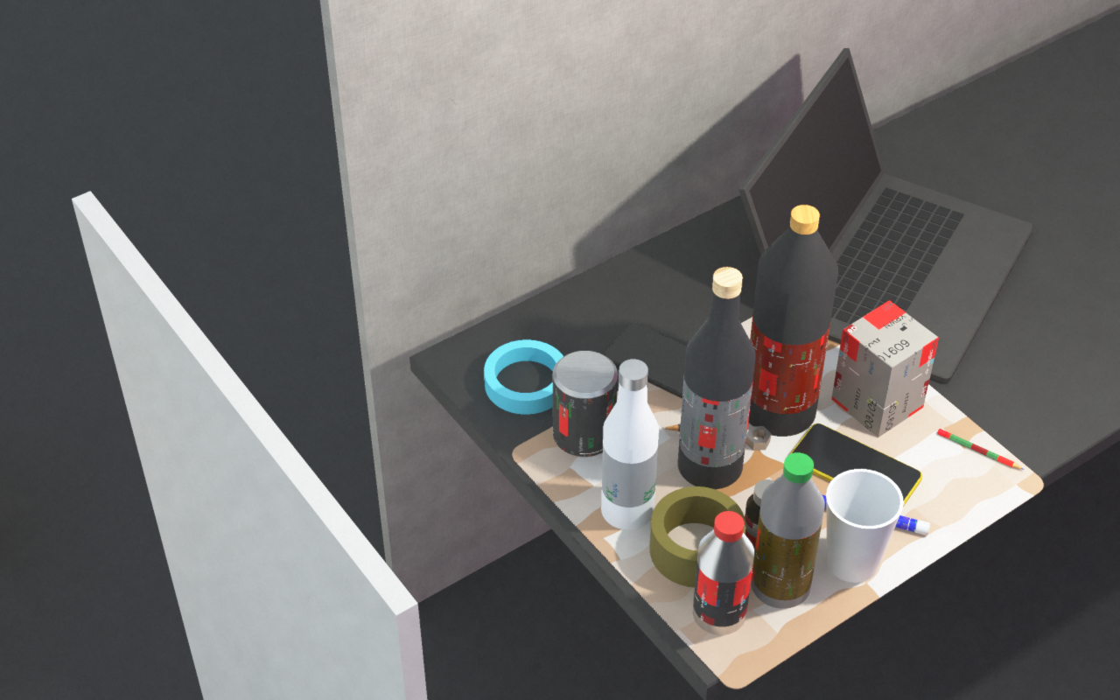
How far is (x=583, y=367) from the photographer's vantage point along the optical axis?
6.597ft

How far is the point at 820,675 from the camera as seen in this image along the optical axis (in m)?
2.61

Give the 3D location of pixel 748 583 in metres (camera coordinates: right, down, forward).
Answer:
(0.197, 0.244, 1.844)

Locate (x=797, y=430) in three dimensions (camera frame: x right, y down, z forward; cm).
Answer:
(28.0, 9.4, 208.0)

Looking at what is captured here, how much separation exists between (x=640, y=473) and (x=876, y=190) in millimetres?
665

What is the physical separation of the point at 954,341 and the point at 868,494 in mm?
339

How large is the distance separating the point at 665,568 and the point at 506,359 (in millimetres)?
368

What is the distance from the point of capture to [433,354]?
217.9 centimetres

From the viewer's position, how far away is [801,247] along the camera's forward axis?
190.0 centimetres

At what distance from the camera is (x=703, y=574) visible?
1.83 meters

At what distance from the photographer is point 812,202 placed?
2.24 meters

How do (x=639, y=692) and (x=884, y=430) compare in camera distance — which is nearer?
(x=884, y=430)

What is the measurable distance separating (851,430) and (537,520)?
0.79m

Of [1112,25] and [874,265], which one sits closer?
[874,265]

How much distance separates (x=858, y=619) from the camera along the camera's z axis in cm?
268.0

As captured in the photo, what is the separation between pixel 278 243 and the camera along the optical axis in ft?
10.71

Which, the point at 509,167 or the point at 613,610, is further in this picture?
the point at 613,610

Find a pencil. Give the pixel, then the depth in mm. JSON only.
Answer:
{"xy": [978, 449], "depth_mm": 2061}
